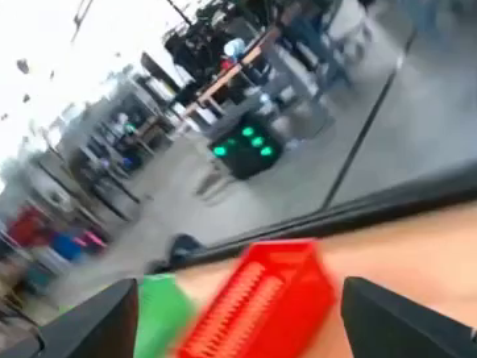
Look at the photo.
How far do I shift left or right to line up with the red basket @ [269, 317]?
4.2 cm to the right
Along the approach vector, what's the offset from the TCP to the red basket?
20.5 cm
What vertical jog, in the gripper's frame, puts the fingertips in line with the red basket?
14.0 cm down
